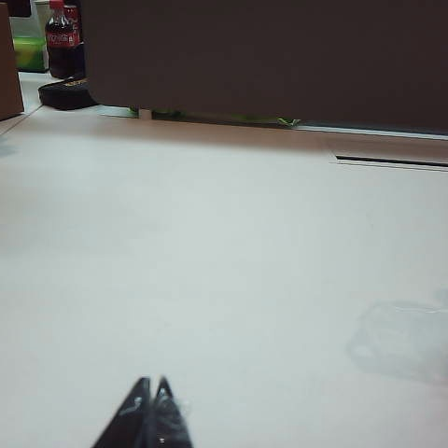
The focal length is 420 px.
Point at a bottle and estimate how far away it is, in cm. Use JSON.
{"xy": [61, 36], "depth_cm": 94.4}
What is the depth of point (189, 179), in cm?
55.6
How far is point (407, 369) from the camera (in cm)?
30.0
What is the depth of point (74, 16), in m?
0.961
